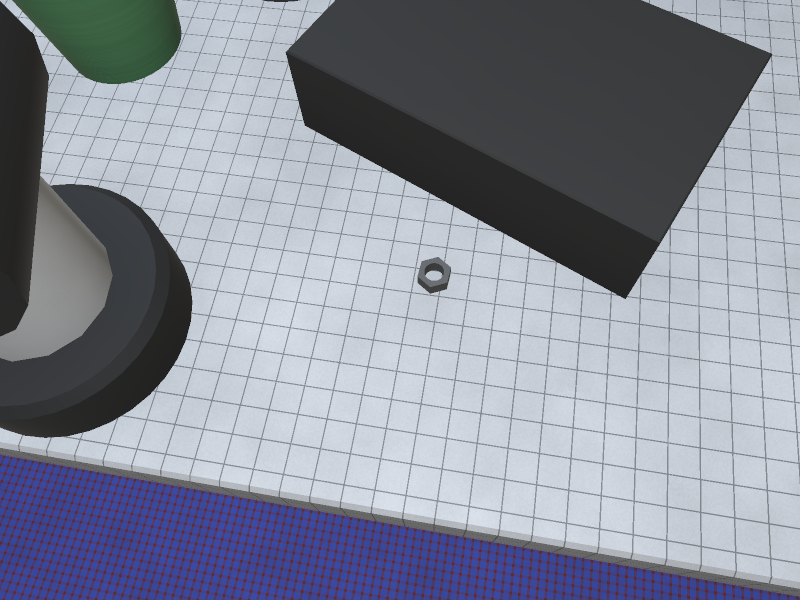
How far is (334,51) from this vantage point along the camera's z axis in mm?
283

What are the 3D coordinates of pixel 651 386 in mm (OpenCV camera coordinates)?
(100, 34, 268)

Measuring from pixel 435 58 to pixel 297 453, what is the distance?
0.169 m

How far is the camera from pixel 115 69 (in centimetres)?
33.4

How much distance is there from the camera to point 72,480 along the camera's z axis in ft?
3.827

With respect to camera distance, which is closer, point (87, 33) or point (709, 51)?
point (709, 51)

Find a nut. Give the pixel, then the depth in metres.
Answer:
[432, 266], 0.290 metres

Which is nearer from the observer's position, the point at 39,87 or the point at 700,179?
the point at 39,87

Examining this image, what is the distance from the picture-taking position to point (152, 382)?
0.877 ft

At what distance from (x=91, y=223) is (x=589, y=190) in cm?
19.4

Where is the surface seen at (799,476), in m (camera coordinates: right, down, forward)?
(0.149, 0.066, 0.251)

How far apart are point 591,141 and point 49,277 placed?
0.653 feet

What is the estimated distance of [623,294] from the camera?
281mm

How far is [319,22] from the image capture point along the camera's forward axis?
290mm

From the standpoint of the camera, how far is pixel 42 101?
21.0cm

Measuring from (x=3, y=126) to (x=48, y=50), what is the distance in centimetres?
21.1

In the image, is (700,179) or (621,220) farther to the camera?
(700,179)

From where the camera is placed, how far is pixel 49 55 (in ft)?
1.167
